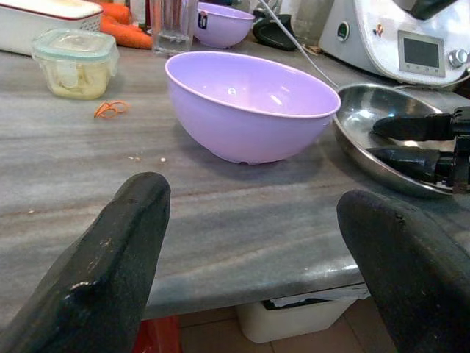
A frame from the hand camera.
Q1. How wide is the lilac bowl at pixel (x=258, y=123) from the gripper's point of view, in millimetres?
A1. The lilac bowl at pixel (x=258, y=123): about 118 mm.

